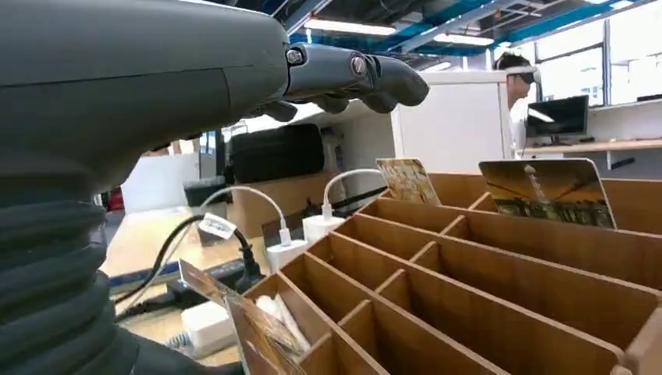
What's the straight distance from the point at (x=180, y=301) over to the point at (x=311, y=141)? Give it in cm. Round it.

51 centimetres

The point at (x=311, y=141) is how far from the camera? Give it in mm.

863 millimetres

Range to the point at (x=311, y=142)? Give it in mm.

863 millimetres

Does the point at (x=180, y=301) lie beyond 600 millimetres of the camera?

nope

